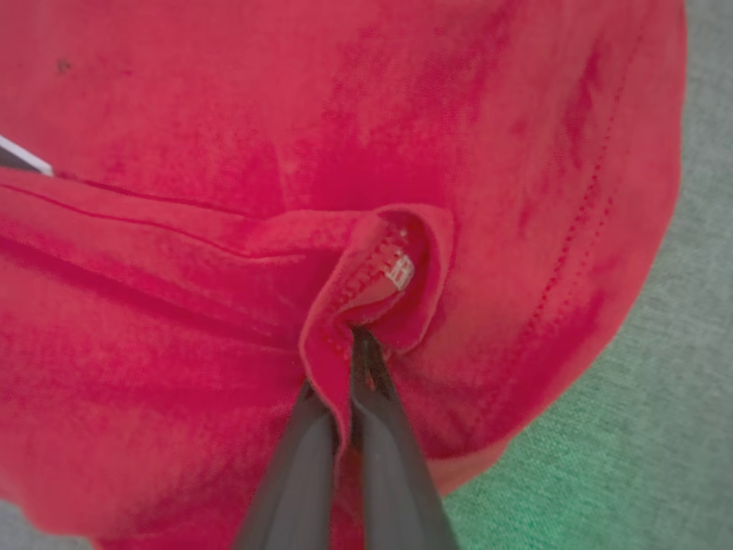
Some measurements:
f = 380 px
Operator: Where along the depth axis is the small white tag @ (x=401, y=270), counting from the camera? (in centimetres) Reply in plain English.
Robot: The range from the camera to the small white tag @ (x=401, y=270) is 8.4 cm.
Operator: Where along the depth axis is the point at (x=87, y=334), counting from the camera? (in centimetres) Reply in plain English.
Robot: The range from the camera to the point at (x=87, y=334) is 9.2 cm.
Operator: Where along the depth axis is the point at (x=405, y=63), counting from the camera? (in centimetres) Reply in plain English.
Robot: The range from the camera to the point at (x=405, y=63) is 8.9 cm.
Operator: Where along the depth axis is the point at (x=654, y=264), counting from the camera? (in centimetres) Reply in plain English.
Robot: The range from the camera to the point at (x=654, y=264) is 9.1 cm.
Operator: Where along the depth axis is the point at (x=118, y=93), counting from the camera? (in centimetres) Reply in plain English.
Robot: The range from the camera to the point at (x=118, y=93) is 9.5 cm.
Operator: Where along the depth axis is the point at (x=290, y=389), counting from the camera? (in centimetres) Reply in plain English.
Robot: The range from the camera to the point at (x=290, y=389) is 9.0 cm.
